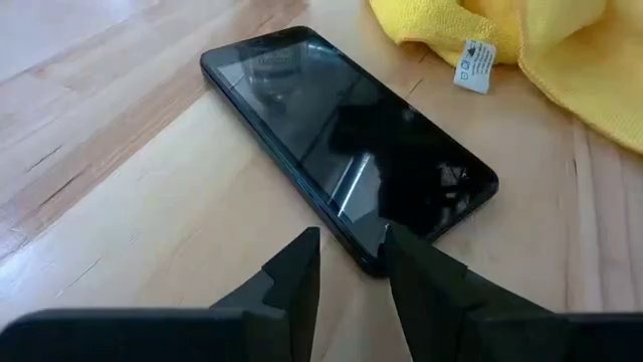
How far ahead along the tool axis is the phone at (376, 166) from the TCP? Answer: 2.9cm
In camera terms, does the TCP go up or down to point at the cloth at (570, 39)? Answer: up
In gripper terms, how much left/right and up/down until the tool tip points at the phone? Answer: 1.1cm right / 1.7cm up
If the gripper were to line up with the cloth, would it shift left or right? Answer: right
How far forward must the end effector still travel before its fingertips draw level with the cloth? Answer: 11.8cm
